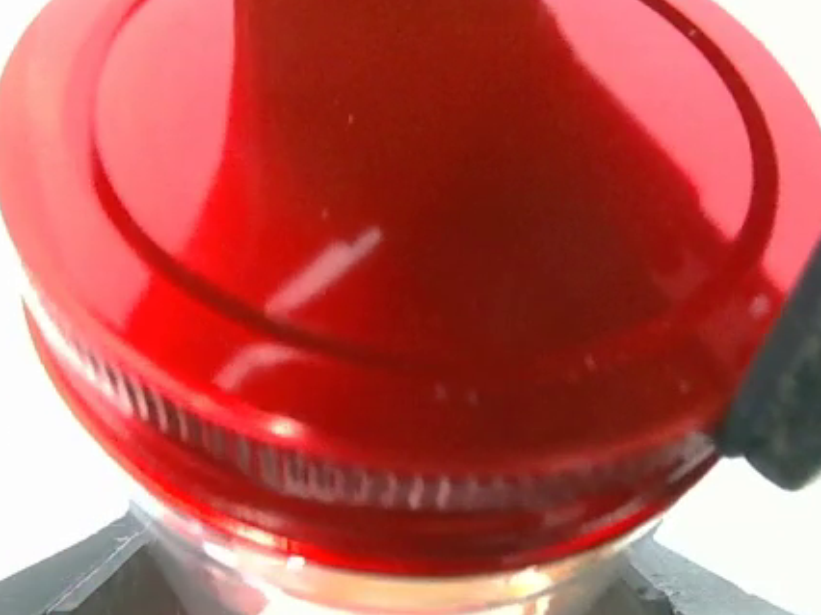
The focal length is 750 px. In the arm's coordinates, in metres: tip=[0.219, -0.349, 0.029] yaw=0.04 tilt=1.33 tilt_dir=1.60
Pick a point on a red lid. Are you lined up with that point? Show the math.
Red lid: pixel (417, 220)
Spot straight below the gripper: (381, 526)
Offset right in the image ≈ 0.002 m
Offset up in the image ≈ -0.017 m (measured in the arm's xy plane; from this camera angle, the point appears above the landing spot)
Image right, in the arm's axes = (cos(yaw), sin(yaw)) = (cos(0.04), sin(0.04)) = (0.999, 0.040)
Image up, in the arm's axes = (-sin(yaw), cos(yaw)) = (-0.040, 0.999)
Move = offset right · image right + offset up · image up = 0.002 · (0.999, 0.040) + (-0.017) · (-0.040, 0.999) = (0.003, -0.017) m
New position = tip + move = (0.219, -0.349) + (0.003, -0.017) = (0.222, -0.366) m
Distance to move = √(0.003² + (-0.017)²) = 0.017 m
Lined up (within 0.02 m)? 0.017 < 0.02, so yes
